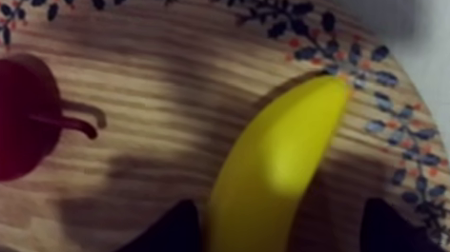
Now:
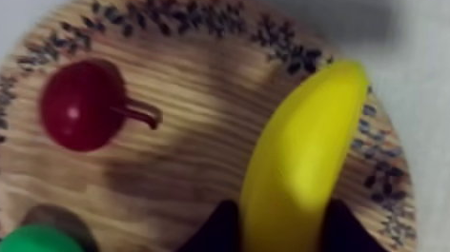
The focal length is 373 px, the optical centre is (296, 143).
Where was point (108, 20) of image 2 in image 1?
[28, 3]
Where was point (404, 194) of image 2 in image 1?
[443, 187]
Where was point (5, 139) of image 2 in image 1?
out of view
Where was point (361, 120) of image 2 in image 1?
[380, 94]
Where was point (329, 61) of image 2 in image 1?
[326, 15]
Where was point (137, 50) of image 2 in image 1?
[67, 36]
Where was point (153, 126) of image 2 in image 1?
[92, 136]
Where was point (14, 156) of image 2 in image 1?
out of view
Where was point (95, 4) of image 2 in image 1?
out of view
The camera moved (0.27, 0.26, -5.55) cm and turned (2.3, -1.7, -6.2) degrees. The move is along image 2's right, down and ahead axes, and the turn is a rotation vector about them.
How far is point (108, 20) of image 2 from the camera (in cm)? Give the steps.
Match in image 1: (28, 3)
Lens distortion: too large to triangulate
Depth ≈ 17.8 cm
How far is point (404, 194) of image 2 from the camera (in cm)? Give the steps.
Match in image 1: (443, 187)
Lens distortion: too large to triangulate
Depth ≈ 19.6 cm
